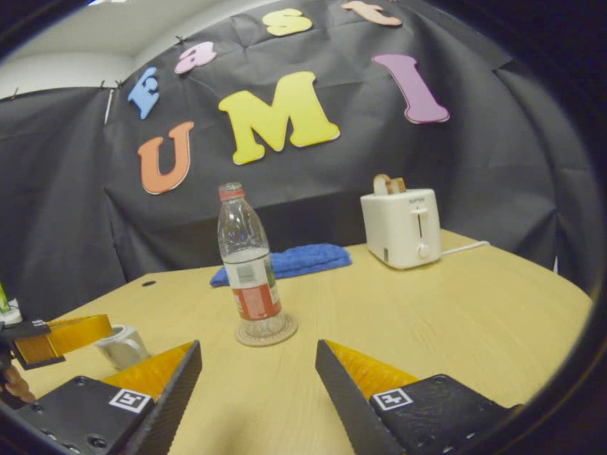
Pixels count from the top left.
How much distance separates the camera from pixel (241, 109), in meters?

Pixel (241, 109) sits about 0.706 meters away.

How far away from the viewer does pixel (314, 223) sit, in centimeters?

The depth is 71.7 centimeters.

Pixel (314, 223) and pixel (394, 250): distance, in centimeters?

The distance is about 31.3 centimeters.

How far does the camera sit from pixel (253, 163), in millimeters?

Roughly 727 millimeters from the viewpoint.

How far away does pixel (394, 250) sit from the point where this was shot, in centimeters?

It's 45.5 centimeters away.

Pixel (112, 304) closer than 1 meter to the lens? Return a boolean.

True

